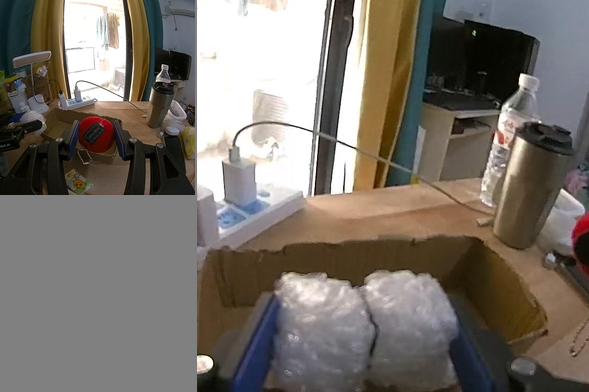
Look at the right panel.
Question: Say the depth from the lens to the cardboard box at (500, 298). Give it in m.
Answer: ~0.295 m

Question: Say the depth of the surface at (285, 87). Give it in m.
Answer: ~1.547 m

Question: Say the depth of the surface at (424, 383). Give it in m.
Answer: ~0.107 m

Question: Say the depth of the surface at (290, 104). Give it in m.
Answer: ~1.564 m

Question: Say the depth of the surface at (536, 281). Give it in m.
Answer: ~0.387 m

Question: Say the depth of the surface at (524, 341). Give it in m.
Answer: ~0.218 m

